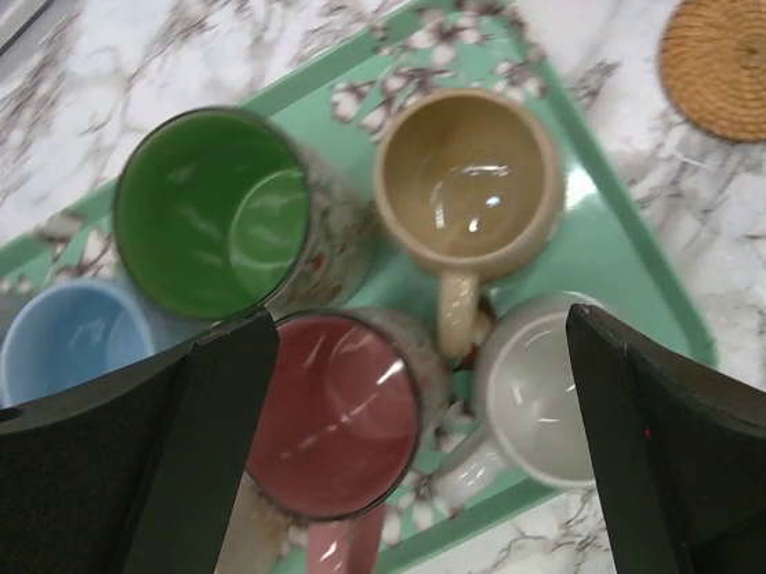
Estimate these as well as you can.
how much to nudge the hand left or right for the plain tan coaster at (x=752, y=50)
(A) 19.6 cm right
(B) 19.6 cm left
A
Which of the mint-green flowered tray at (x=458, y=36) or the small glazed tan cup at (x=467, y=166) is nearest the gripper's fingertips?
(A) the small glazed tan cup
(B) the mint-green flowered tray
A
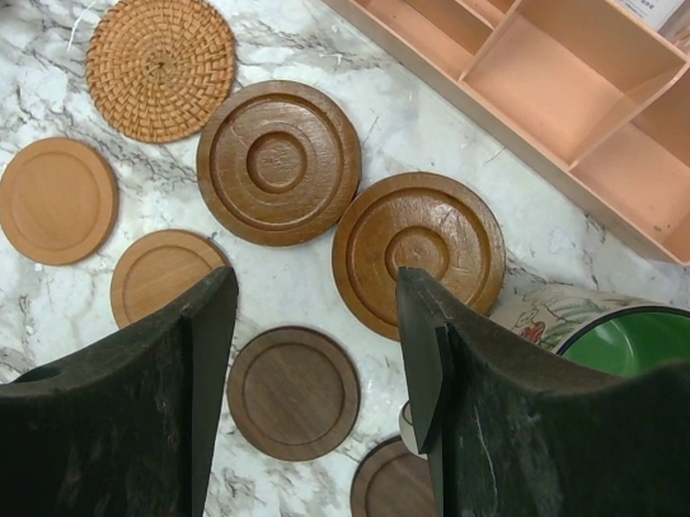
how much to nudge the hand left or right for the woven coaster at (x=160, y=71)
(A) 11.2 cm right
(B) 11.2 cm left
B
